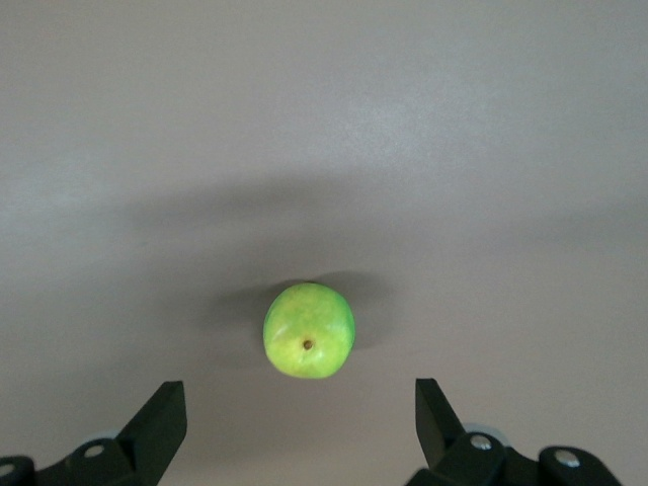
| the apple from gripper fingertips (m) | 0.162 |
